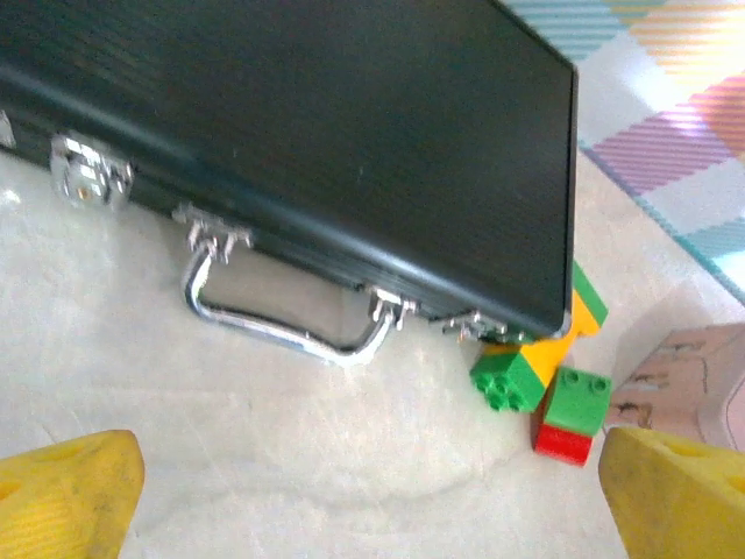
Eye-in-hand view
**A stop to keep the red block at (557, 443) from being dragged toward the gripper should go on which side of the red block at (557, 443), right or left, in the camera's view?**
left

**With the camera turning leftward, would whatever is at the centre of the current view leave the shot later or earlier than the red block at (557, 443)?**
later

